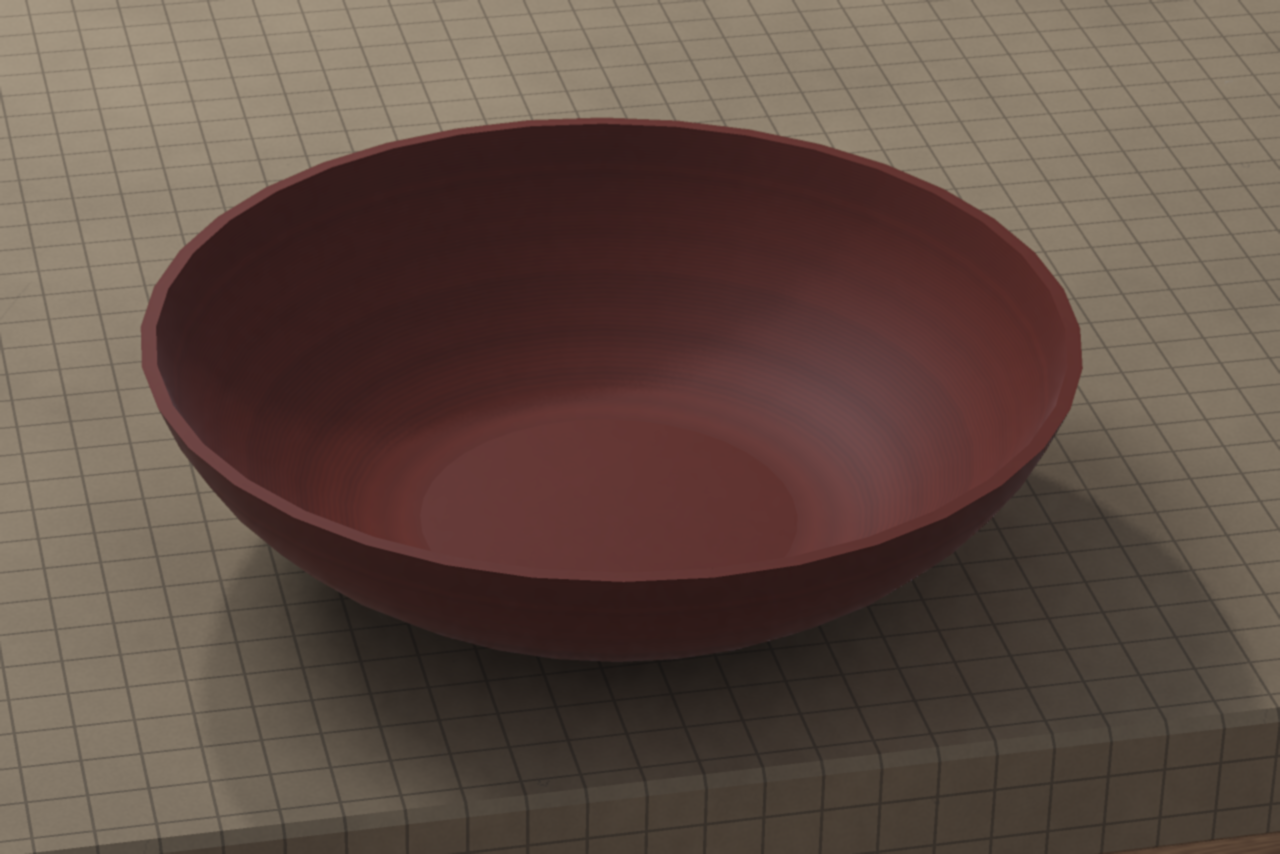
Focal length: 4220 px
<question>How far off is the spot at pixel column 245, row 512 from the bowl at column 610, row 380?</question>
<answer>133 mm.</answer>
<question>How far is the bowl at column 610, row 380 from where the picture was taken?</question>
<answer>897 mm.</answer>
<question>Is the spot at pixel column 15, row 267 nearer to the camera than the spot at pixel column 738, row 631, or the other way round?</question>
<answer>The spot at pixel column 738, row 631.</answer>
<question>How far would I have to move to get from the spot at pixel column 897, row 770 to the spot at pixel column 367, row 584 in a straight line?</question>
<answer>106 mm.</answer>
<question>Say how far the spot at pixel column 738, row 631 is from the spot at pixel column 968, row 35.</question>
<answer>324 mm.</answer>
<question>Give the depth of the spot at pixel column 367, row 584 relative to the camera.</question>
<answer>774 mm.</answer>
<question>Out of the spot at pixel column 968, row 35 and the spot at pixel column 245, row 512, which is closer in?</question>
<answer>The spot at pixel column 245, row 512.</answer>
